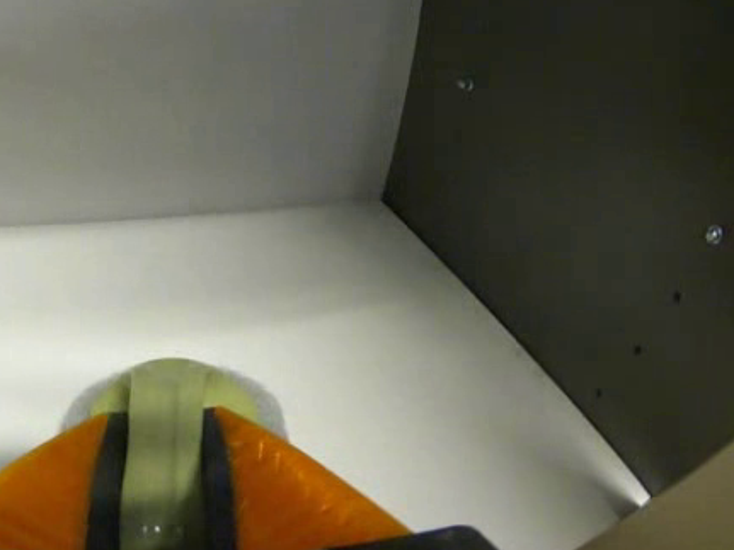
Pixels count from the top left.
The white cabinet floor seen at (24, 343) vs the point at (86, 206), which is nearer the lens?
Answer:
The white cabinet floor seen at (24, 343).
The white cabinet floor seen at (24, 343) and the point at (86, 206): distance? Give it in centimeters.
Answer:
Approximately 11.2 cm.
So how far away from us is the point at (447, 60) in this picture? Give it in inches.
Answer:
Approximately 11.2 in.
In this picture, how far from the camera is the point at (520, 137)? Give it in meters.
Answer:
Approximately 0.256 m.
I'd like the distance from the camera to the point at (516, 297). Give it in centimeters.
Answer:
Approximately 28.0 cm.
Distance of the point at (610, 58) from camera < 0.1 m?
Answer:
Nope.
